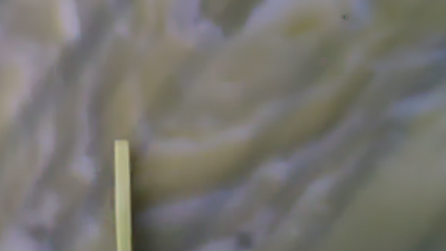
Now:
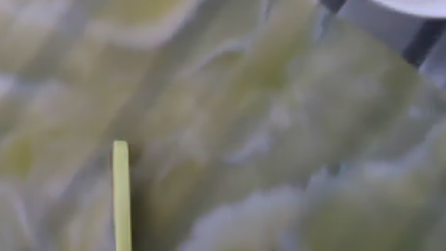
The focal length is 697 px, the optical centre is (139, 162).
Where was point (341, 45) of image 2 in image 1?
out of view
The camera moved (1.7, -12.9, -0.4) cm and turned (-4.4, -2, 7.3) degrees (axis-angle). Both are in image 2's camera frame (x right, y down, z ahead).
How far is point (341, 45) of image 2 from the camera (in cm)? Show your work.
Same point in image 1: out of view, so can't triangulate
Estimated depth ≈ 27.2 cm
